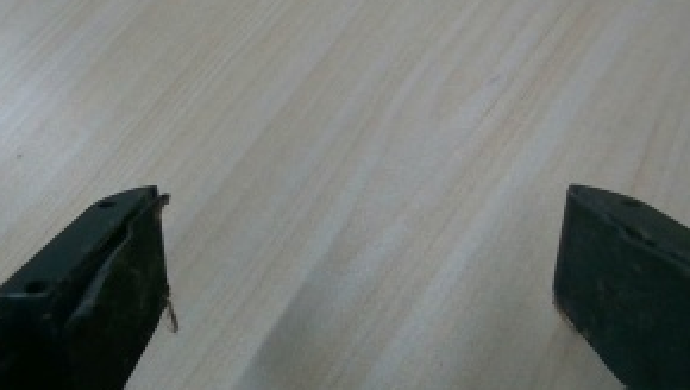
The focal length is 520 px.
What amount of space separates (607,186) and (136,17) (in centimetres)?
16.9

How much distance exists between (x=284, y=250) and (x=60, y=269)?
7.1 centimetres

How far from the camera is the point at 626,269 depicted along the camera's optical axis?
79mm

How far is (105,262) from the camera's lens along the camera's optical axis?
0.248 ft

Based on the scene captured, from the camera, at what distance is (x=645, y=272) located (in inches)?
2.96

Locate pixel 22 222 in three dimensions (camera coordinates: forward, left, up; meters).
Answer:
(0.159, 0.103, -0.009)

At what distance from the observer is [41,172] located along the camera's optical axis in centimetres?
16.7

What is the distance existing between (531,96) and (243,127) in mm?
82

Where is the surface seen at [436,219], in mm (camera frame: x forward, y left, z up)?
(129, -22, -6)

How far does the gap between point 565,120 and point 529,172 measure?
1.7 centimetres

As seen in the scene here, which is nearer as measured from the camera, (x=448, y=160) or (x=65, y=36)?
(x=448, y=160)

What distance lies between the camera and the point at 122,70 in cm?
17.9

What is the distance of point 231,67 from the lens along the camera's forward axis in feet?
0.549

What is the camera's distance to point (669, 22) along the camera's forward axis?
0.138m

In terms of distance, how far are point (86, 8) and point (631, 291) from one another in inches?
8.27

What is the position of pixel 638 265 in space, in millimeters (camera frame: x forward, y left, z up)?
(76, -42, -10)

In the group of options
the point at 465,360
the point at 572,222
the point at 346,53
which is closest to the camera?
the point at 572,222

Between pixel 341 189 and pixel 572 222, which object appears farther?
pixel 341 189

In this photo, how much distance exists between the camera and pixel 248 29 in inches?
6.82

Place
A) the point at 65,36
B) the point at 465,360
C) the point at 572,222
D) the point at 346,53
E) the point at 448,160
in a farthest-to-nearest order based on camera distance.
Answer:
the point at 65,36 → the point at 346,53 → the point at 448,160 → the point at 465,360 → the point at 572,222

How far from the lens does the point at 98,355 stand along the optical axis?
71 mm

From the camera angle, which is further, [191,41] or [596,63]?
[191,41]

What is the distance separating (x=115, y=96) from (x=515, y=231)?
13.7 cm
